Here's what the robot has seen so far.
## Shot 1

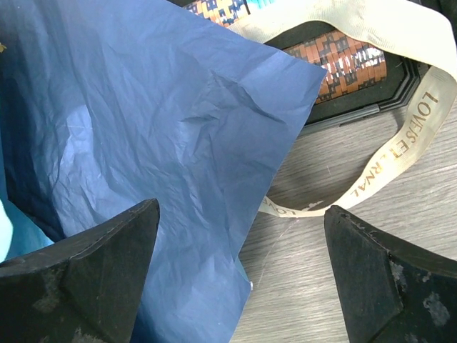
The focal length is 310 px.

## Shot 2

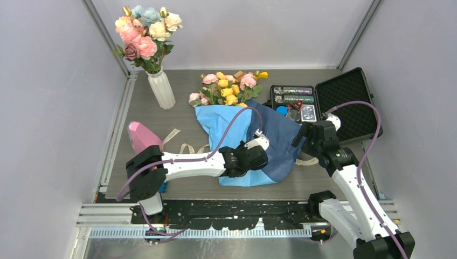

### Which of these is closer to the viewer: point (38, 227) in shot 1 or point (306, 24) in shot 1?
Point (306, 24) in shot 1, it seems.

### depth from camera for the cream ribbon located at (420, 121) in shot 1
I'd estimate 19.6 cm.

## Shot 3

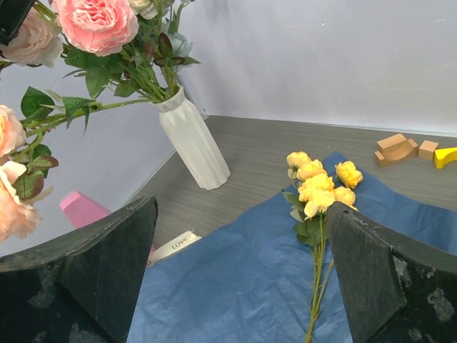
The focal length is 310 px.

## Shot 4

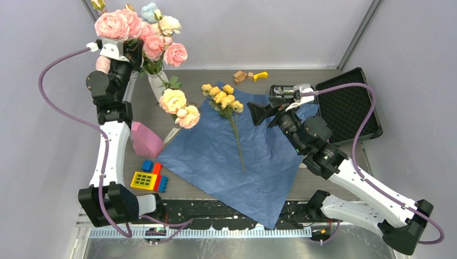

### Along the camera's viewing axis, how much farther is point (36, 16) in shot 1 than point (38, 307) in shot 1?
24.8 cm more distance.

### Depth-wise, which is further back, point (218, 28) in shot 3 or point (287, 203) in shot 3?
point (218, 28) in shot 3

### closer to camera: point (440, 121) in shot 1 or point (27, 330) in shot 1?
I'd say point (27, 330) in shot 1.

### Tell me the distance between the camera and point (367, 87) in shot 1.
Point (367, 87) in shot 1 sits about 18.7 cm away.

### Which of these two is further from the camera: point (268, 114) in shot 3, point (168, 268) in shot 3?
Point (268, 114) in shot 3 is further.

